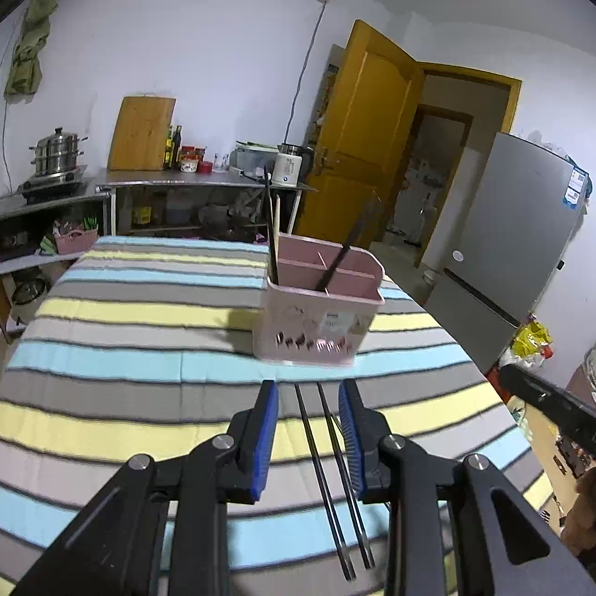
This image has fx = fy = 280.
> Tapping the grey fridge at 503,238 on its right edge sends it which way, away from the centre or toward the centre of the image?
toward the centre
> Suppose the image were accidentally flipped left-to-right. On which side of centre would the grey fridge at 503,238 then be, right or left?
left
